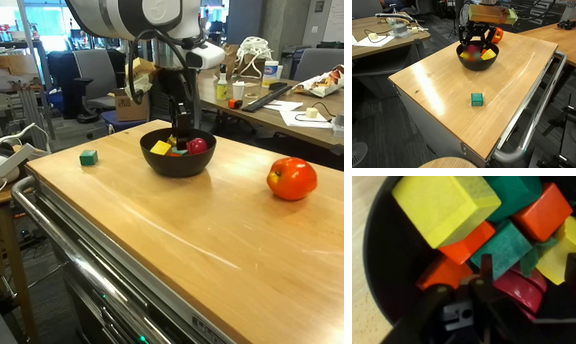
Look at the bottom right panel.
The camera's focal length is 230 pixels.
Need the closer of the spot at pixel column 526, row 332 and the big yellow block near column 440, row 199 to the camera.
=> spot at pixel column 526, row 332
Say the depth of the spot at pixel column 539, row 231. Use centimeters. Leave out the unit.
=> 15.8
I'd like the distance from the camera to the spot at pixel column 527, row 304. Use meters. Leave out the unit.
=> 0.173
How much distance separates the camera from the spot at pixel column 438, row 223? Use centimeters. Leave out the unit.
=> 12.4
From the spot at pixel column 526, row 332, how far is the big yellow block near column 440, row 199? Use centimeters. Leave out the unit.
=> 7.8
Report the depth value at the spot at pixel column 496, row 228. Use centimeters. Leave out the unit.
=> 16.1
